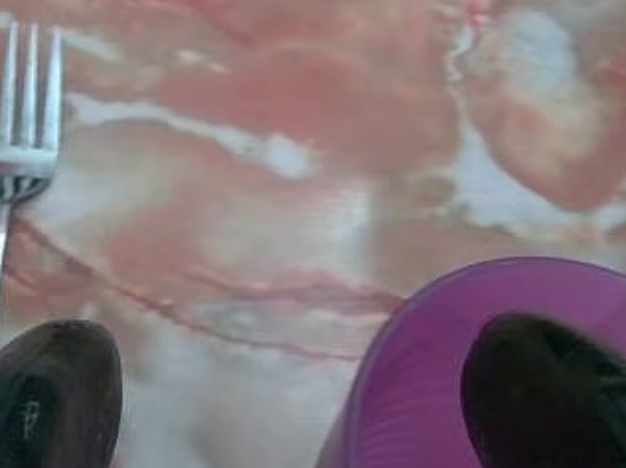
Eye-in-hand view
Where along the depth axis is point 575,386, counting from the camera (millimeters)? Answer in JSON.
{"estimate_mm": 80}

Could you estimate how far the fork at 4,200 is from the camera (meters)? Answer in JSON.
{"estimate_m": 0.205}

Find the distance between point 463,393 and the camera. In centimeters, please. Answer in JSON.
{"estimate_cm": 10.8}

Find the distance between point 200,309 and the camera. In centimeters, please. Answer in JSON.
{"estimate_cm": 20.3}

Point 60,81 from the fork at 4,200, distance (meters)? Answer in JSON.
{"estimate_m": 0.048}

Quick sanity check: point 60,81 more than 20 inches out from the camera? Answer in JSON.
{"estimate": false}

